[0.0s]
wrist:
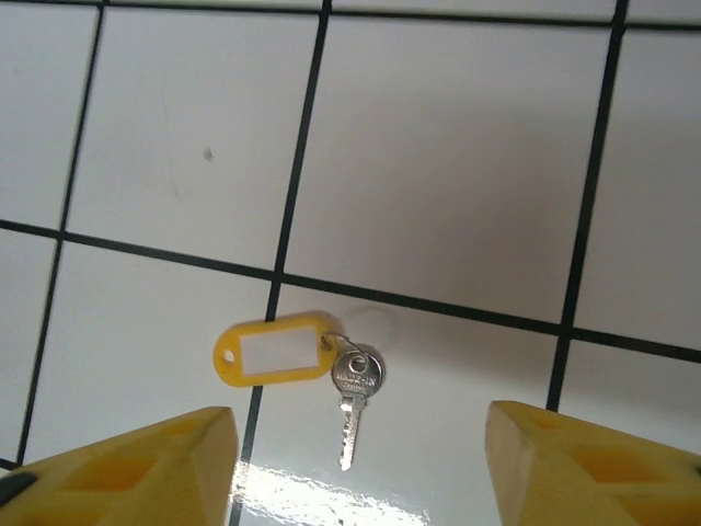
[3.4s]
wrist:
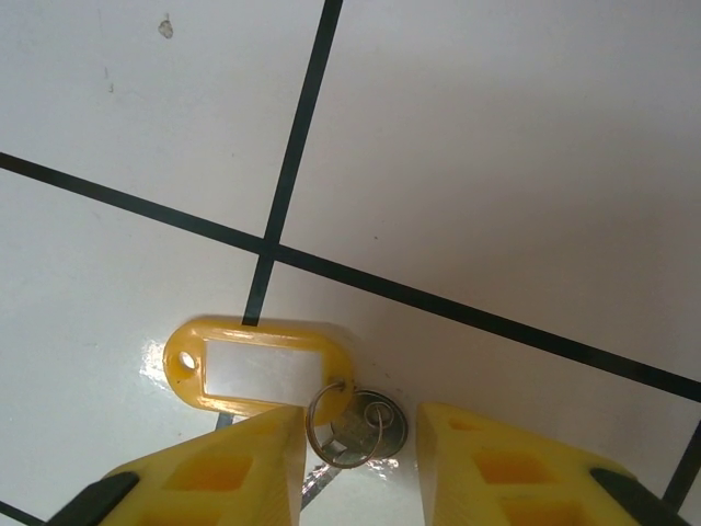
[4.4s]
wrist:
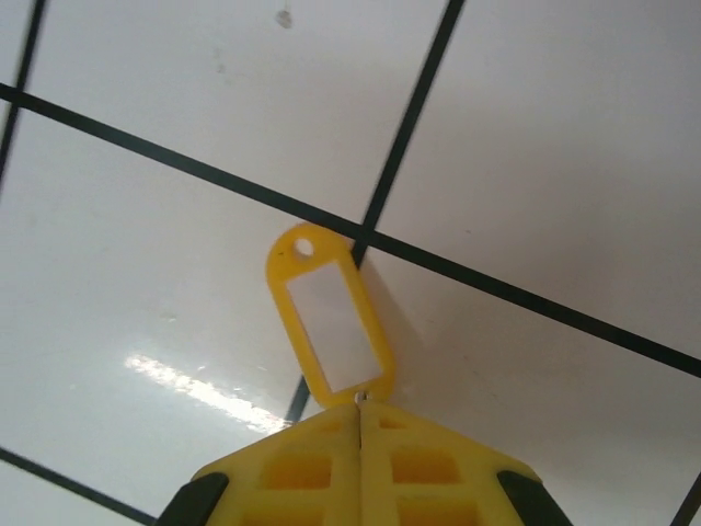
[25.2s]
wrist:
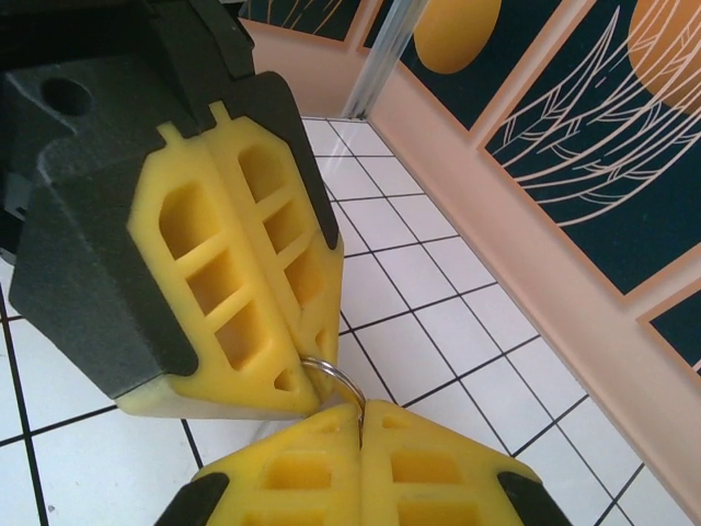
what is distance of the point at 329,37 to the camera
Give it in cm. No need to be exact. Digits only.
74
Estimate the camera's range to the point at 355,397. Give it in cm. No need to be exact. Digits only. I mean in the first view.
15
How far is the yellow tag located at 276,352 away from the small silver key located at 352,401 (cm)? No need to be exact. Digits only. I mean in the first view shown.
3
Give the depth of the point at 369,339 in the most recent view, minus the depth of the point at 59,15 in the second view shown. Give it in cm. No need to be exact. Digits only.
39
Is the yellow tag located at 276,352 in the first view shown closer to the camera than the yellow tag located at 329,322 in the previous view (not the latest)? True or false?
false
